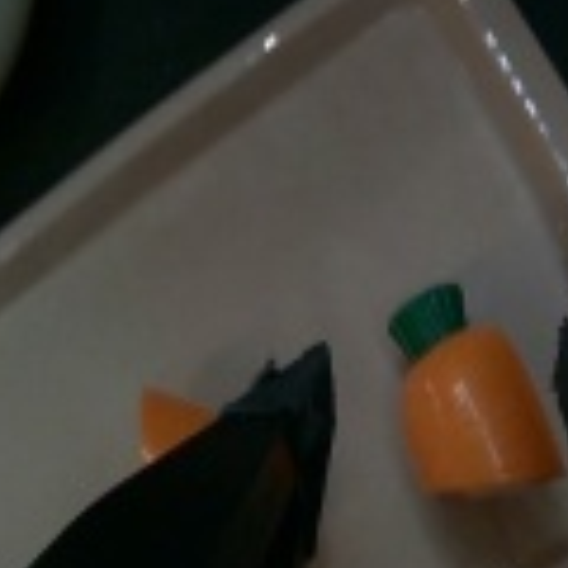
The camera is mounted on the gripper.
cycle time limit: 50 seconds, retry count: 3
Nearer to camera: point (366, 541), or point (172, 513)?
point (172, 513)
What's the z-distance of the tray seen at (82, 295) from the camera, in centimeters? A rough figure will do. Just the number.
24
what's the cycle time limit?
the cycle time limit is 50 seconds.
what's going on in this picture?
a dim close-up of a pale tray holding an orange toy carrot piece with a green top and another orange piece partly hidden behind a dark gripper finger.
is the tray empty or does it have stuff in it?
it has stuff in it
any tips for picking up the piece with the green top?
grip it gently around the sides of its orange body, since the surface looks smooth and could slip.
